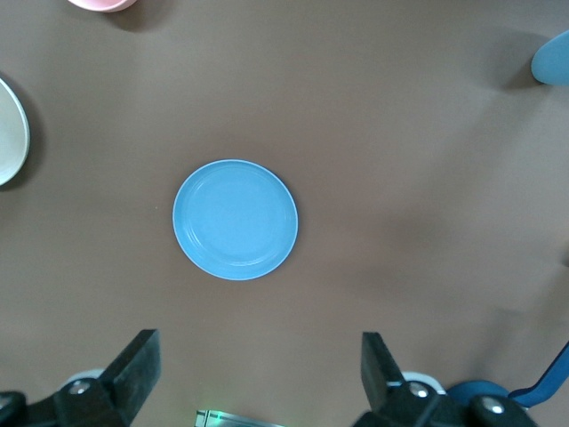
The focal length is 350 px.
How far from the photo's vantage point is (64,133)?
0.540 meters

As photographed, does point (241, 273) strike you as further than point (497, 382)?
No

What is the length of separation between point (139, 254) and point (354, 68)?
1.504 feet

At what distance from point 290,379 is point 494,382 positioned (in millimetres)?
374

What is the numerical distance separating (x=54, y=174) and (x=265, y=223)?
0.354m

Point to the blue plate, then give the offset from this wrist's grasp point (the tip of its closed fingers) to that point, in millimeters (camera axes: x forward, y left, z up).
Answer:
[236, 220], offset (396, 71, 51)

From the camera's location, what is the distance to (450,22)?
0.478 metres

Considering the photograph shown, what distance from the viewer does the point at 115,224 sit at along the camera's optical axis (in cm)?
57.5

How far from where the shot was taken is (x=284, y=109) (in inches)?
20.39

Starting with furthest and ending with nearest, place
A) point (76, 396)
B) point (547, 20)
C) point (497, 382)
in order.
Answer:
point (497, 382) → point (547, 20) → point (76, 396)

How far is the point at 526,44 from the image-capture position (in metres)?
0.482

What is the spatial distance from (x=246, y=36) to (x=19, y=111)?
36.3 cm

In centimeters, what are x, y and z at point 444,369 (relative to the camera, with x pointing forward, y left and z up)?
(62.1, -28.8, -28.2)

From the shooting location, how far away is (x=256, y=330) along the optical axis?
61.5cm

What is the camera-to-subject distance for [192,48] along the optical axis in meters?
0.501

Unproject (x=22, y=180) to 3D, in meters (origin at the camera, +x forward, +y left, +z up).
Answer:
(0.562, 0.436, 0.057)

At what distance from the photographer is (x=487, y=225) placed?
0.550 m

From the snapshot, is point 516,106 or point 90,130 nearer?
point 516,106
